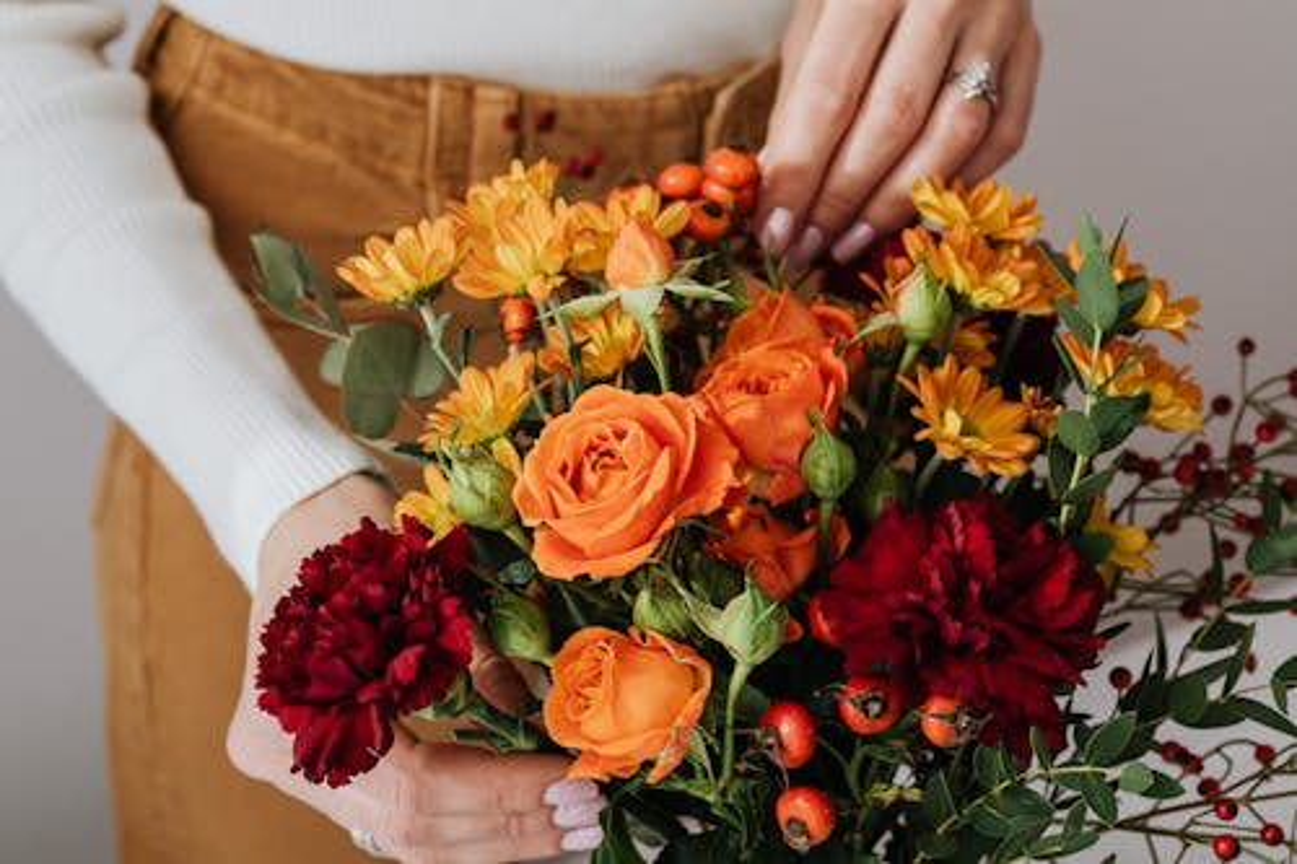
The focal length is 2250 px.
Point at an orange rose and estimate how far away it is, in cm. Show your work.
Location: (618, 481)
Endpoints: (535, 528), (714, 426)
Apparent span = √((714 - 535)² + (528 - 426)²) = 206 px
Real span ≈ 5.3 cm
Distance = focal length × real span / apparent span = 2250 × 5.3 / 206 = 57.9 cm
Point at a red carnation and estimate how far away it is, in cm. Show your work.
Location: (971, 613)
Endpoints: (839, 564), (1093, 660)
Apparent span = √((1093 - 839)² + (660 - 564)²) = 272 px
Real span ≈ 7.0 cm
Distance = focal length × real span / apparent span = 2250 × 7.0 / 272 = 57.9 cm
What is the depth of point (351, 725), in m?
0.579
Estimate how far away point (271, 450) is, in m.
0.814
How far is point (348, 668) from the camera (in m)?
0.576
